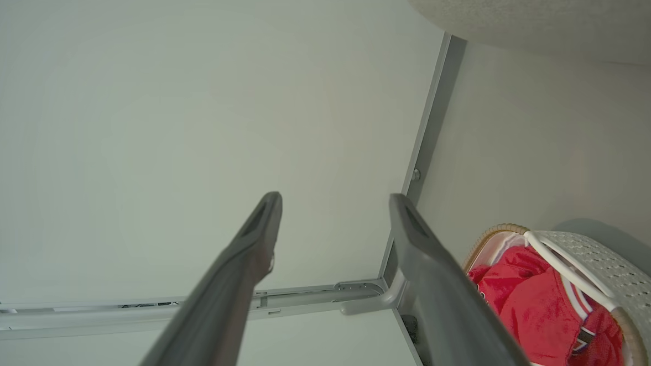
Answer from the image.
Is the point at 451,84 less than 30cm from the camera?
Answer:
no
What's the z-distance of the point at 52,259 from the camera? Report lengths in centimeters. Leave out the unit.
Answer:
68.6
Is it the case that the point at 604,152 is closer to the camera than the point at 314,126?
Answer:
yes
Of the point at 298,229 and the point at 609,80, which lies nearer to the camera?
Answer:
point at 609,80
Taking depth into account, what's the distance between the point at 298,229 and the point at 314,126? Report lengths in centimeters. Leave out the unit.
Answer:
31.6
